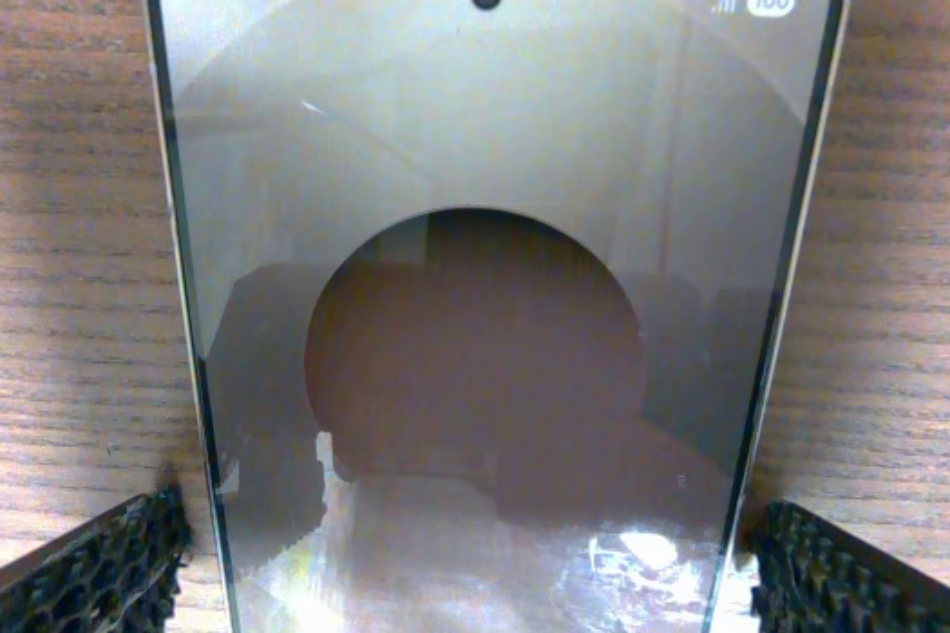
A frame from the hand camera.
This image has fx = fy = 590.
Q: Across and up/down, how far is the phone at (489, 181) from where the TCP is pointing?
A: I'd say 2 millimetres right and 57 millimetres up.
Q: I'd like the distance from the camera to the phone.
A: The phone sits about 69 millimetres away.
